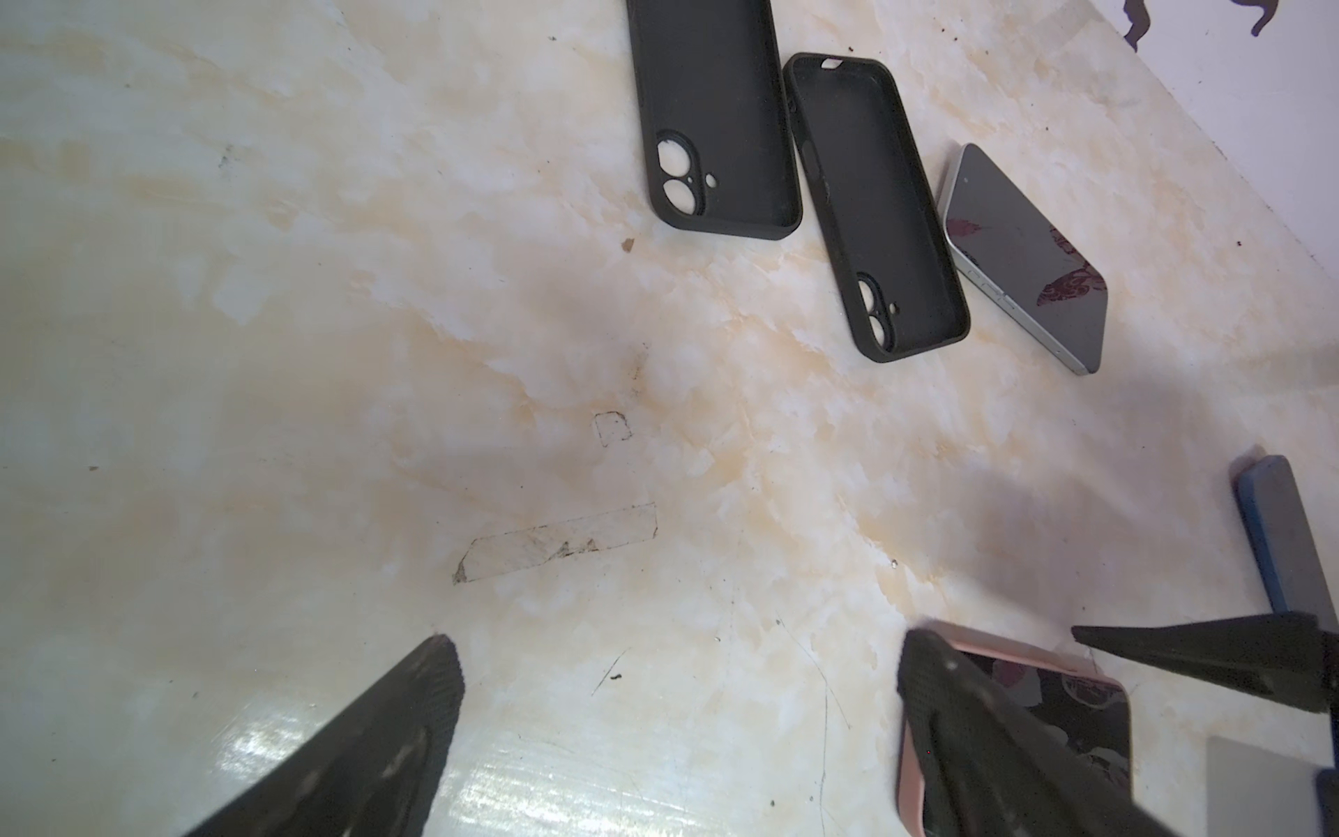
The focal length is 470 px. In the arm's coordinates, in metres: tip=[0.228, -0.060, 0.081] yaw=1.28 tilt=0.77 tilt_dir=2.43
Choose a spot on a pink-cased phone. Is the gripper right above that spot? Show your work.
Pink-cased phone: at (909, 792)
Going straight down, the gripper lands at: (594, 604)
Gap right in the picture ≈ 0.134 m
Gap up in the picture ≈ -0.077 m
Picture right, in the arm's axes = (cos(yaw), sin(yaw)) = (cos(1.28), sin(1.28)) = (0.287, 0.958)
Picture up, in the arm's axes = (-sin(yaw), cos(yaw)) = (-0.958, 0.287)
Move = gap right × picture right + gap up × picture up = 0.134 × (0.287, 0.958) + (-0.077) × (-0.958, 0.287) = (0.112, 0.106) m
New position = tip + move = (0.228, -0.060) + (0.112, 0.106) = (0.340, 0.046) m
Distance to move = √(0.112² + 0.106²) = 0.154 m
Lined up (within 0.02 m)? 0.154 ≥ 0.02, so no
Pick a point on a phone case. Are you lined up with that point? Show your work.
Phone case: at (704, 44)
Going straight down, the gripper lands at: (594, 604)
Gap right in the picture ≈ 0.040 m
Gap up in the picture ≈ 0.225 m
Picture right, in the arm's axes = (cos(yaw), sin(yaw)) = (cos(1.28), sin(1.28)) = (0.287, 0.958)
Picture up, in the arm's axes = (-sin(yaw), cos(yaw)) = (-0.958, 0.287)
Move = gap right × picture right + gap up × picture up = 0.040 × (0.287, 0.958) + 0.225 × (-0.958, 0.287) = (-0.204, 0.103) m
New position = tip + move = (0.228, -0.060) + (-0.204, 0.103) = (0.024, 0.043) m
Distance to move = √((-0.204)² + 0.103²) = 0.229 m
Lined up (within 0.02 m)? 0.229 ≥ 0.02, so no
